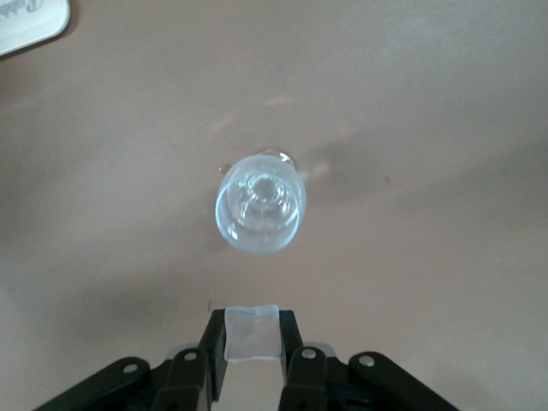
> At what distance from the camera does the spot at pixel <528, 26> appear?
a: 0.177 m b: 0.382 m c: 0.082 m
b
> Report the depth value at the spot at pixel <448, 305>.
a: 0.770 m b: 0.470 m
b
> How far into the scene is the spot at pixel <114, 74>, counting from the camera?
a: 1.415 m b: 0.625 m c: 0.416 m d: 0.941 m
c
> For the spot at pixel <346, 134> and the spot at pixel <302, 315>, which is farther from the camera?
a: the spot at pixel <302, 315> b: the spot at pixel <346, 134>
a
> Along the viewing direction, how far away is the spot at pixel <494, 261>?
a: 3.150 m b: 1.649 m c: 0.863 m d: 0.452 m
d
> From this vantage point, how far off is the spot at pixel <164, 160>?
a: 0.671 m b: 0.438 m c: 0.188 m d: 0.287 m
b
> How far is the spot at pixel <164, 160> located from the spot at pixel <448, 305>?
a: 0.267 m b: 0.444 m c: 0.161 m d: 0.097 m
b
